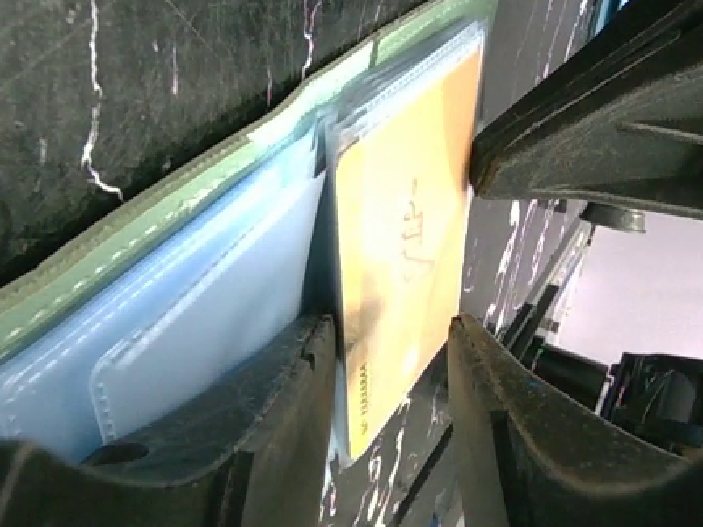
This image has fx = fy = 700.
From where the picture was taken, pixel column 621, row 173 is about 17.7 cm away.
Along the camera's viewing axis, pixel column 293, row 307 is 13.2 cm out.
Of pixel column 348, row 191 and pixel column 26, row 417, the one nearer the lens is pixel column 26, row 417.
Pixel column 673, row 13 sits 15.4 cm from the camera.
Pixel column 13, row 346 lies at roughly 7.7 cm from the camera.
From the lens, pixel column 576, row 222 is about 60.8 cm away.
Between pixel column 621, row 173 and pixel column 576, row 222, the distance is 45.0 cm.
In the real scene, pixel column 293, row 307 and pixel column 348, row 191 are separated by 2.4 cm, point to point.
